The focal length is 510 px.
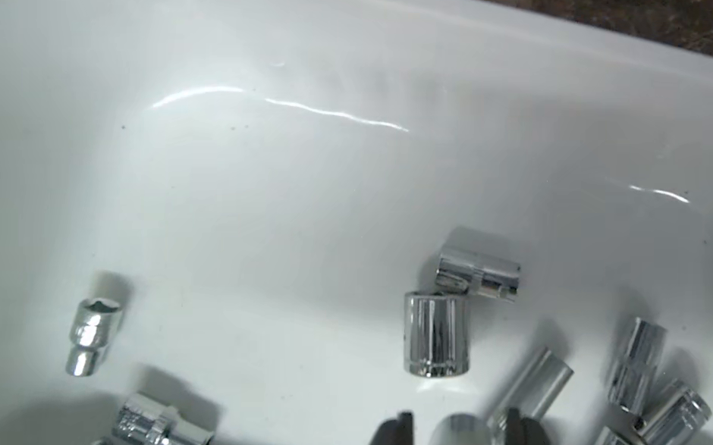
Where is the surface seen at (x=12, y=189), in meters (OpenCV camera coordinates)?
(-0.091, -0.010, 0.160)

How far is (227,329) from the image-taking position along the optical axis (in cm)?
17.4

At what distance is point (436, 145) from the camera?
0.161 meters

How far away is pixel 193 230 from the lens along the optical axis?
0.176m

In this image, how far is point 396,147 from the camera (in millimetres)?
164

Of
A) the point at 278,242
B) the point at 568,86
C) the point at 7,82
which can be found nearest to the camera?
the point at 568,86

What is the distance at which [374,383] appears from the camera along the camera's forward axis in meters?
0.166

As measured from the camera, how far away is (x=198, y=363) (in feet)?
0.576

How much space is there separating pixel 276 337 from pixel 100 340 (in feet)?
0.169

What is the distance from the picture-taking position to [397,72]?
0.439 feet

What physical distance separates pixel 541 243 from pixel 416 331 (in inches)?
1.82

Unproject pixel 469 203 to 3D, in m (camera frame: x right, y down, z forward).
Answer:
(0.037, -0.006, 0.160)

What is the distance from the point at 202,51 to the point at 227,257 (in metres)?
0.060

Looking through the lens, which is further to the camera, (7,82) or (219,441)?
(219,441)

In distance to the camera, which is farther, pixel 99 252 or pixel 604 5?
pixel 99 252

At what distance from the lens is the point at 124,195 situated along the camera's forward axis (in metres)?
0.179

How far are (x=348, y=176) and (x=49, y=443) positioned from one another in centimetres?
11.6

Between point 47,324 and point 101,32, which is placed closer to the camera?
point 101,32

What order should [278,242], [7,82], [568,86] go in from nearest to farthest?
[568,86]
[7,82]
[278,242]

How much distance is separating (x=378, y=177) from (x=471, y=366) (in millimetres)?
61

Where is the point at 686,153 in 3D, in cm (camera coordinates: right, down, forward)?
(9.0, -1.7, 12.5)

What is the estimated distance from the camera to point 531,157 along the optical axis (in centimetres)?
15.4

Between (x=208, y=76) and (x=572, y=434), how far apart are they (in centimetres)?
15.3
